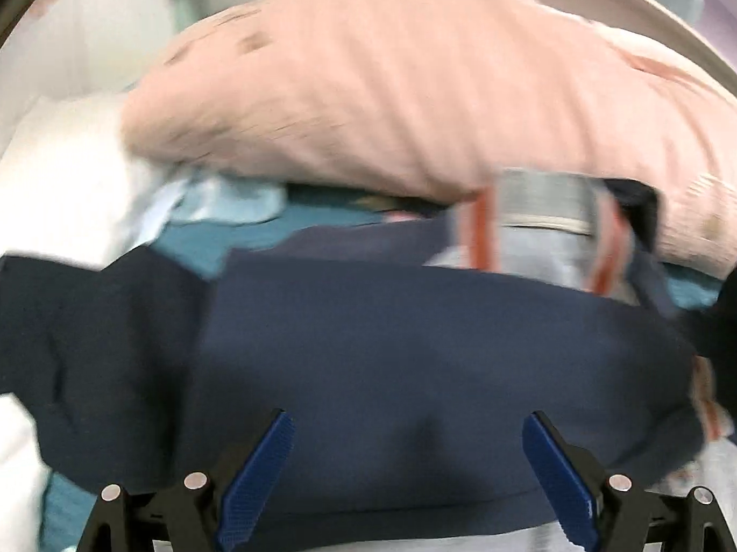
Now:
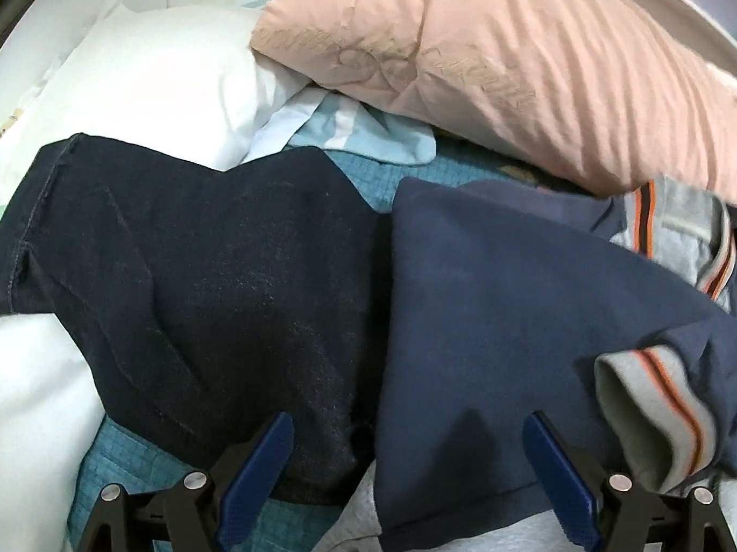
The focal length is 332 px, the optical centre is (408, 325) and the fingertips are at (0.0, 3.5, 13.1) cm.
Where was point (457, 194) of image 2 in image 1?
[265, 255]
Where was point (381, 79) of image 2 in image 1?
[219, 151]
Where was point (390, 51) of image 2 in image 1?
[216, 125]
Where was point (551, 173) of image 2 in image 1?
[398, 195]
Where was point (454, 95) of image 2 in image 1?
[274, 151]
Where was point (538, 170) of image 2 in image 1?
[386, 194]
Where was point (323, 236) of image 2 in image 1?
[155, 317]
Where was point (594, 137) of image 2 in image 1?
[420, 149]
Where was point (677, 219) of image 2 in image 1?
[525, 215]
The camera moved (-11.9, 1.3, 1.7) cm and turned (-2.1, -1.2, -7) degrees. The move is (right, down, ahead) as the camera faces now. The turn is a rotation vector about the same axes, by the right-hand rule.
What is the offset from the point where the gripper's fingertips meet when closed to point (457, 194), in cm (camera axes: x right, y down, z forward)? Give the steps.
In image 1: (265, 255)
Lens distortion: too large to triangulate
Estimated depth ≈ 17.5 cm
Right of the camera ≈ 2.8 cm
Down from the camera ≈ -7.4 cm
Offset = (right, down, depth) − fingertips = (2.8, -7.4, 17.5) − (0.0, 3.5, 13.1) = (2.8, -10.9, 4.4) cm
Would closing now pinch that exact spot? no
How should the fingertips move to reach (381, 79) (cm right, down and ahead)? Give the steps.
In image 1: (219, 151)
Lens distortion: too large to triangulate
Estimated depth ≈ 21.1 cm
Right of the camera ≈ -2.1 cm
Down from the camera ≈ -19.6 cm
Offset = (right, down, depth) − fingertips = (-2.1, -19.6, 21.1) − (0.0, 3.5, 13.1) = (-2.1, -23.1, 8.0) cm
Would closing now pinch that exact spot? no
